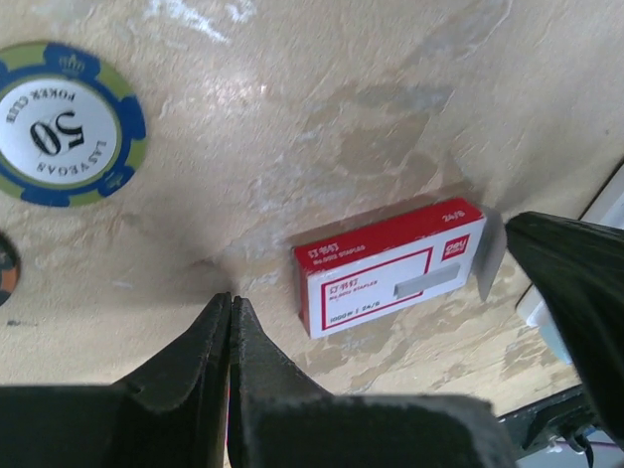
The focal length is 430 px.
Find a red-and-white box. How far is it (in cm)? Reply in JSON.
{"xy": [398, 261], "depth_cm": 14.8}
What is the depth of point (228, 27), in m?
0.096
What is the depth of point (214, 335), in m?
0.102
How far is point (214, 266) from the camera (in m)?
0.142
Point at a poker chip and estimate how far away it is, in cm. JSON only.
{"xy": [51, 125], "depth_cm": 9.5}
